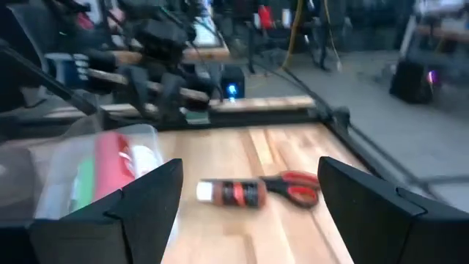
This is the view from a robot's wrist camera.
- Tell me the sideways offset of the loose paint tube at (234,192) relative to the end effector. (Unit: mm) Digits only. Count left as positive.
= 12
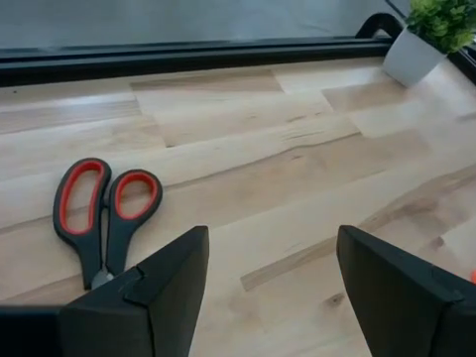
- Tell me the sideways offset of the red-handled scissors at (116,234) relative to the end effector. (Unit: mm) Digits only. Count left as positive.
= 104
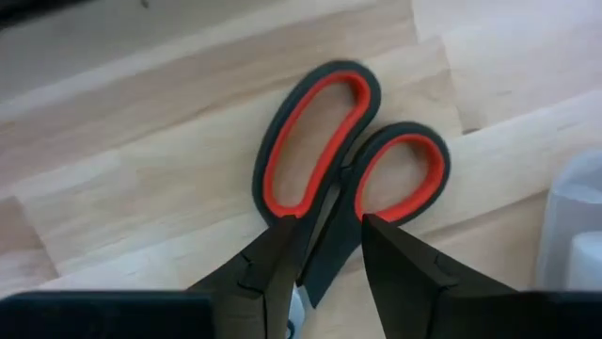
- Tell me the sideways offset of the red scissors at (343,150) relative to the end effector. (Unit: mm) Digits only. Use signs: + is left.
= -6
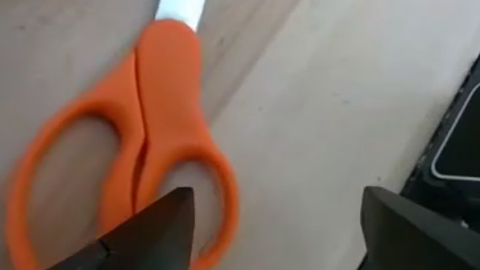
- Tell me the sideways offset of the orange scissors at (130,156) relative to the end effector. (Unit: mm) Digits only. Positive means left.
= 39
